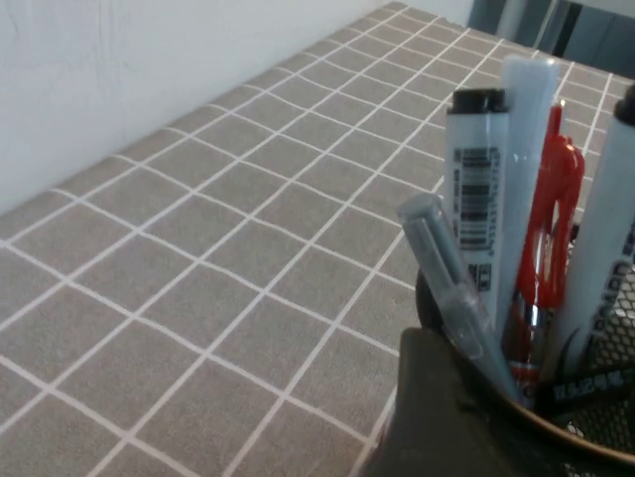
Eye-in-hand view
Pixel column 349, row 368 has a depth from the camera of 261 millimetres.
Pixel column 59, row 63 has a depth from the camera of 310 millimetres.
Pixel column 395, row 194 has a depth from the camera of 375 millimetres.
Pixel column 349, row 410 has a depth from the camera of 244 millimetres.
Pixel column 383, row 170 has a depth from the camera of 396 millimetres.
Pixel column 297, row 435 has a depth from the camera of 232 millimetres.
